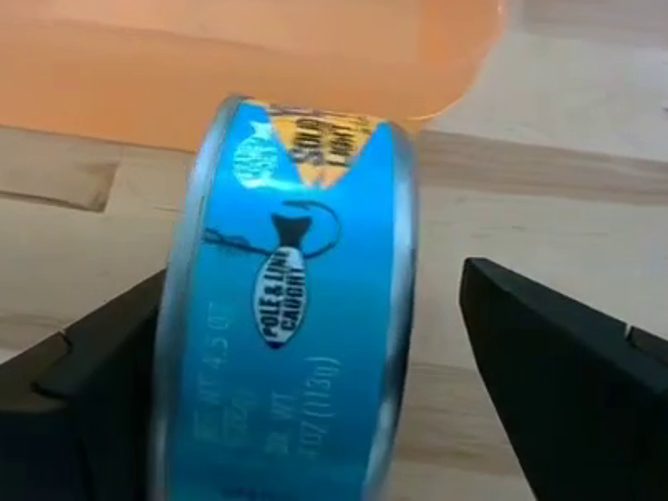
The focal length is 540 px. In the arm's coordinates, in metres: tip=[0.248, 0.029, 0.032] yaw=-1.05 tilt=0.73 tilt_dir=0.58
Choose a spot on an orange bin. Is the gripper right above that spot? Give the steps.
Orange bin: pixel (72, 19)
Going straight down, the gripper lands at: (340, 289)
Error right in the image ~ -0.091 m
Error up in the image ~ 0.108 m
Image right, in the arm's axes = (cos(yaw), sin(yaw)) = (cos(-1.05), sin(-1.05)) = (0.498, -0.867)
Image up, in the arm's axes = (-sin(yaw), cos(yaw)) = (0.867, 0.498)
Move = error right * image right + error up * image up = -0.091 * (0.498, -0.867) + 0.108 * (0.867, 0.498) = (0.048, 0.133) m
Target = tip + move = (0.248, 0.029) + (0.048, 0.133) = (0.296, 0.162) m
Length of the move = sqrt(0.048**2 + 0.133**2) = 0.141 m
Lined up (within 0.02 m)? 0.141 >= 0.02, so no
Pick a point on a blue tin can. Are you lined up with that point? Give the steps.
Blue tin can: pixel (285, 311)
Going straight down, the gripper lands at: (340, 289)
Error right in the image ~ -0.009 m
Error up in the image ~ -0.010 m
Image right, in the arm's axes = (cos(yaw), sin(yaw)) = (cos(-1.05), sin(-1.05)) = (0.498, -0.867)
Image up, in the arm's axes = (-sin(yaw), cos(yaw)) = (0.867, 0.498)
Move = error right * image right + error up * image up = -0.009 * (0.498, -0.867) + (-0.010) * (0.867, 0.498) = (-0.013, 0.003) m
Target = tip + move = (0.248, 0.029) + (-0.013, 0.003) = (0.235, 0.032) m
Length of the move = sqrt((-0.013)**2 + 0.003**2) = 0.013 m
Lined up (within 0.02 m)? 0.013 < 0.02, so yes
